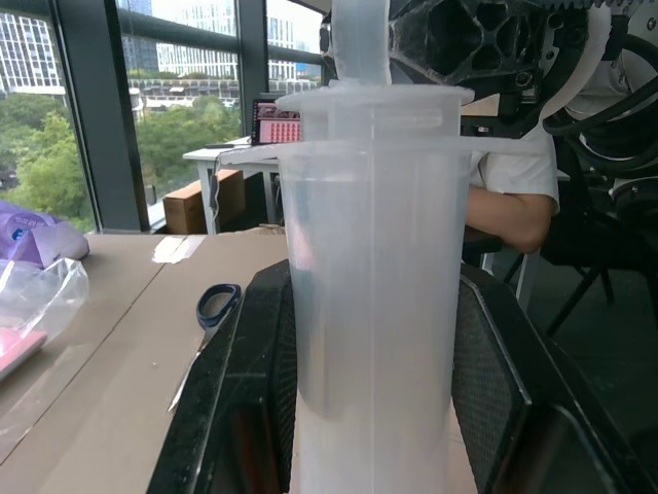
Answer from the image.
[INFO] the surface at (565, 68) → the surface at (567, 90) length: 12 millimeters.
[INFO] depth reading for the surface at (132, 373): 348 millimeters.
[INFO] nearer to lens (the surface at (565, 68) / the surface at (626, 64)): The surface at (565, 68).
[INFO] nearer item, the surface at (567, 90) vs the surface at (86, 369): The surface at (567, 90).
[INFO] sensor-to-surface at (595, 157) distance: 251 millimeters.
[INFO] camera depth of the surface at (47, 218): 455 millimeters.
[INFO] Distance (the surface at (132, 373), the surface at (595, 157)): 389 millimeters.
